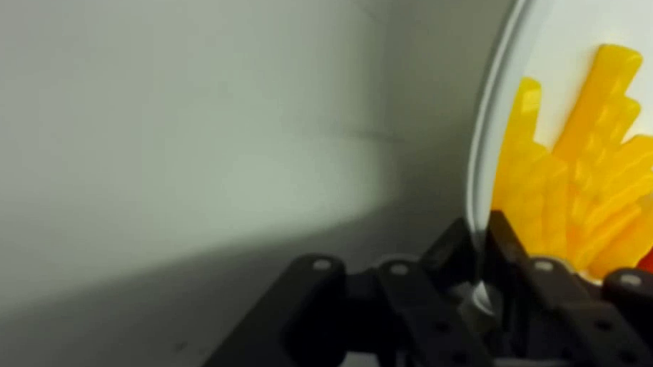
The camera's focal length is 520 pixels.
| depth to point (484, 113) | 143 mm. |
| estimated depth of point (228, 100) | 135 mm. |
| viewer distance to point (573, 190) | 200 mm. |
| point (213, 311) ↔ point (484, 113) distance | 89 mm. |
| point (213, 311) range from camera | 134 mm. |
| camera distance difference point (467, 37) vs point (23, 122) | 80 mm. |
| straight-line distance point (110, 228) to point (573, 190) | 166 mm. |
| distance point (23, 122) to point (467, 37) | 144 mm. |
